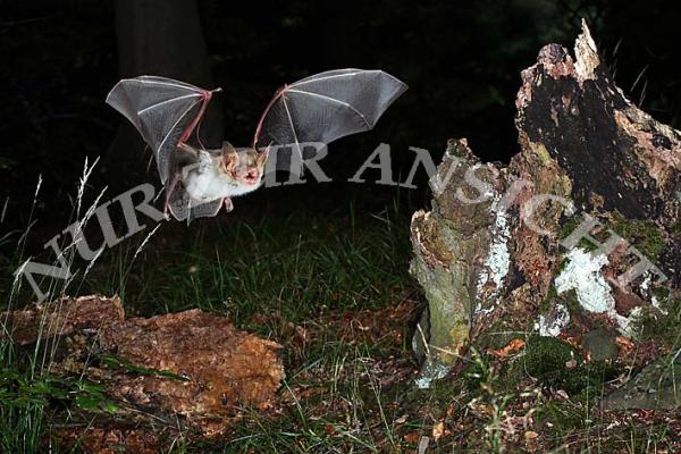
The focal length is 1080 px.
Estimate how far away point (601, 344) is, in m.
3.33
